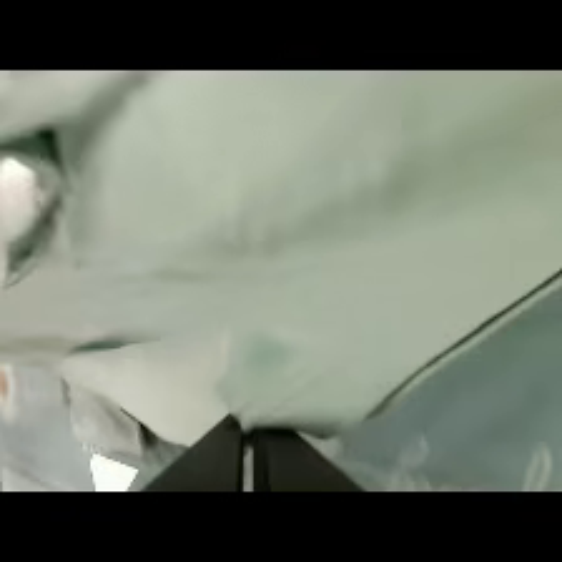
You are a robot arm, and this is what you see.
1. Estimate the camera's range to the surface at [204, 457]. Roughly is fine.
151mm.
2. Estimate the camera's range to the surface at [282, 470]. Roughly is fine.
145mm.
